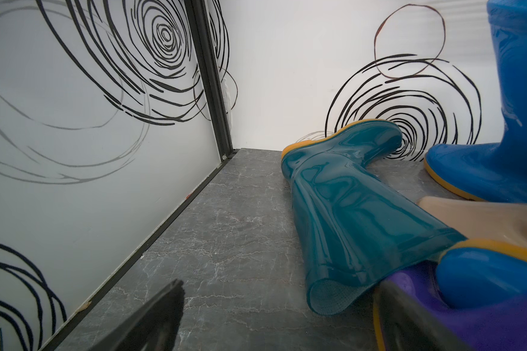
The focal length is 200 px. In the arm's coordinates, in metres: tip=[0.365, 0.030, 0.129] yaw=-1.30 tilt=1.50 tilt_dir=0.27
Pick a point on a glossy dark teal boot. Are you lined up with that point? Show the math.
Glossy dark teal boot: at (367, 234)
Going straight down, the gripper lands: below the picture
Offset right in the picture ≈ 0.086 m
Offset up in the picture ≈ 0.091 m
Picture right, in the arm's axes = (cos(yaw), sin(yaw)) = (cos(-1.30), sin(-1.30)) = (0.267, -0.964)
Picture up, in the arm's axes = (-sin(yaw), cos(yaw)) = (0.964, 0.267)
Move = offset right × picture right + offset up × picture up = 0.086 × (0.267, -0.964) + 0.091 × (0.964, 0.267) = (0.111, -0.059) m
Goal = tip + move = (0.365, 0.030) + (0.111, -0.059) = (0.476, -0.029) m
Length of the move = √(0.111² + (-0.059)²) = 0.126 m
Lined up (within 0.02 m)? 0.126 ≥ 0.02, so no
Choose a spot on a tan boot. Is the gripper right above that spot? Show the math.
Tan boot: at (515, 220)
Going straight down, the gripper lands: below the picture
Offset right in the picture ≈ 0.240 m
Offset up in the picture ≈ 0.099 m
Picture right, in the arm's axes = (cos(yaw), sin(yaw)) = (cos(-1.30), sin(-1.30)) = (0.267, -0.964)
Picture up, in the arm's axes = (-sin(yaw), cos(yaw)) = (0.964, 0.267)
Move = offset right × picture right + offset up × picture up = 0.240 × (0.267, -0.964) + 0.099 × (0.964, 0.267) = (0.160, -0.205) m
Goal = tip + move = (0.365, 0.030) + (0.160, -0.205) = (0.525, -0.175) m
Length of the move = √(0.160² + (-0.205)²) = 0.260 m
Lined up (within 0.02 m)? 0.260 ≥ 0.02, so no
